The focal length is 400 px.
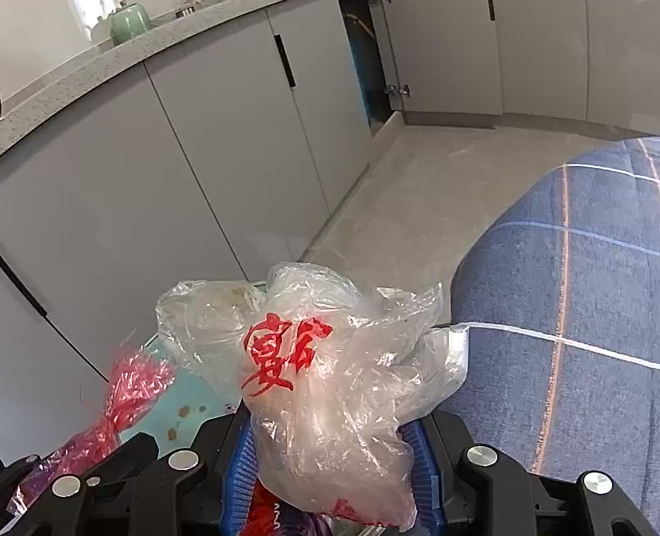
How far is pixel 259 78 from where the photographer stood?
2.765 feet

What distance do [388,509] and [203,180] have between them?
75.5cm

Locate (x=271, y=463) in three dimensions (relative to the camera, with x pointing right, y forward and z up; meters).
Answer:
(-0.015, 0.096, -0.051)

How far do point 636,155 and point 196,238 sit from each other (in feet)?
2.414

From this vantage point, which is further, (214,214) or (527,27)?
(527,27)

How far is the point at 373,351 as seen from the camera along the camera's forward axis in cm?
11.2

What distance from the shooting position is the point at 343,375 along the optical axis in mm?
107

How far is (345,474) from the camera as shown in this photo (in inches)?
3.64

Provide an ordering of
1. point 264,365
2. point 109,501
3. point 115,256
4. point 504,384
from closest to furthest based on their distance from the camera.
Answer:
point 109,501 < point 264,365 < point 504,384 < point 115,256

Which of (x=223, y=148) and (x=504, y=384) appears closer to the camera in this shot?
(x=504, y=384)

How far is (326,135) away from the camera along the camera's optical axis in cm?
114.0

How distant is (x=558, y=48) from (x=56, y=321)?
1748 mm

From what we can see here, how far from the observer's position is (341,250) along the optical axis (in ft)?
3.999

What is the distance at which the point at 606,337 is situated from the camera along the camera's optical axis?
173 millimetres

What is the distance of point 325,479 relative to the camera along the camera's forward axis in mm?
92

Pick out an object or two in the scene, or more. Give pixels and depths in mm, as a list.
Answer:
- blue checked cloth (657,313): 174 mm

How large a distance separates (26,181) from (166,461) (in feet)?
1.837

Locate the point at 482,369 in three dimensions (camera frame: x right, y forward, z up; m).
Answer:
(0.075, 0.181, -0.049)
